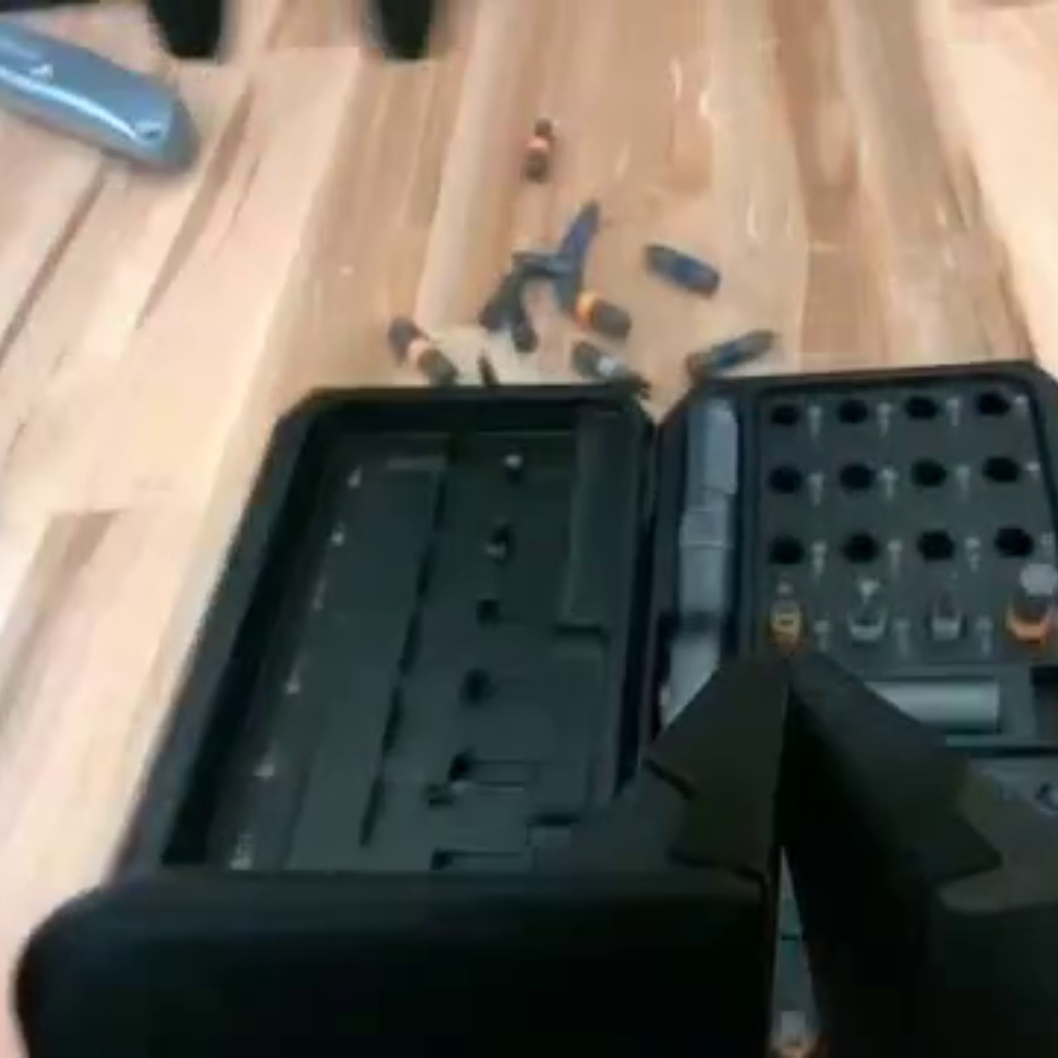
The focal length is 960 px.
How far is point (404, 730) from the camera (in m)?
0.199
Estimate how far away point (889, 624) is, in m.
0.193
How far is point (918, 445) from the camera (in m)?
0.218
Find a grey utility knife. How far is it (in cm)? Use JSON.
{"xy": [80, 92], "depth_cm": 34.4}
